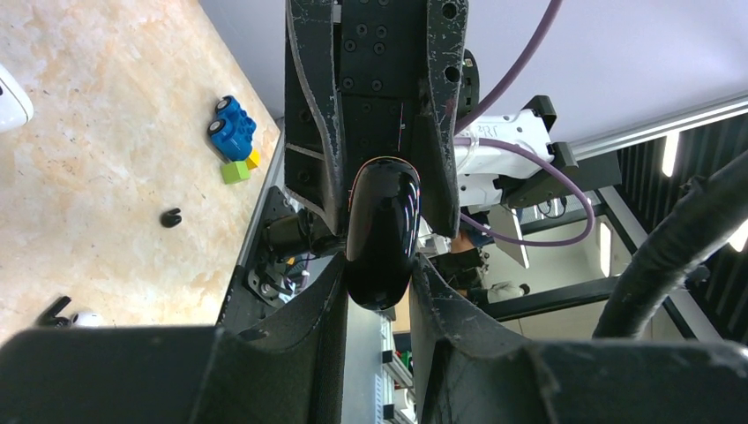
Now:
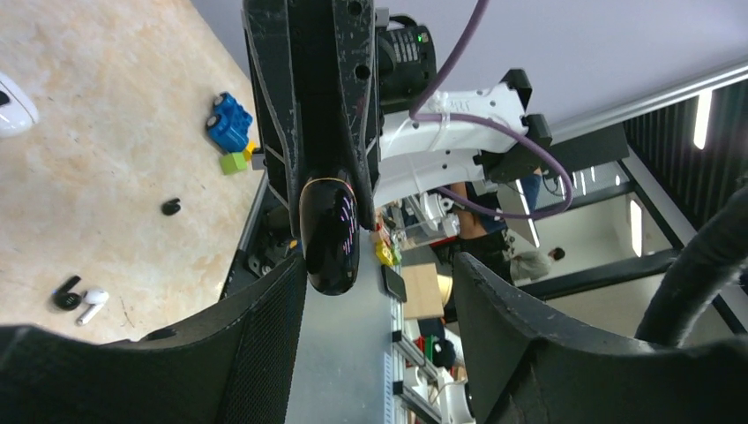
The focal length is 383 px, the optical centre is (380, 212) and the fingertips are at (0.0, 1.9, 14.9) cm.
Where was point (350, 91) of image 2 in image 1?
[440, 90]
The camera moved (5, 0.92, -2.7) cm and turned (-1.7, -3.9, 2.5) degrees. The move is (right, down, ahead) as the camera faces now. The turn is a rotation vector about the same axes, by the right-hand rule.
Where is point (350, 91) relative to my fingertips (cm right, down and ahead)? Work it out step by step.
In image 1: (440, 90)
Lens distortion: small
With the camera's turn undone = (440, 90) rotated by (1.7, 3.9, -2.5) degrees = (462, 73)
Shift in x = 462 - 350 = 112 px
Pixels from centre = 462 - 380 = 82 px
Depth = (focal length × move right - pixels from centre × move ahead) / shift = (383 × 5 - 82 × (-2.7)) / 112 = (1915 - (-221.4)) / 112 = 2136.4 / 112 = 19.1 cm
Right of the camera = (x - centre x) × depth / focal length = (350 - 380) × 19.1 / 383 = -1.5 cm
Down from the camera = (y - centre y) × depth / focal length = (91 - 212) × 19.1 / 383 = -6.0 cm
From the fingertips = (right, down, depth) - fingertips = (-1.5, -6.0, 19.1) - (0.0, 1.9, 14.9) = (-1.5, -7.9, 4.2) cm
Between the fingers? no
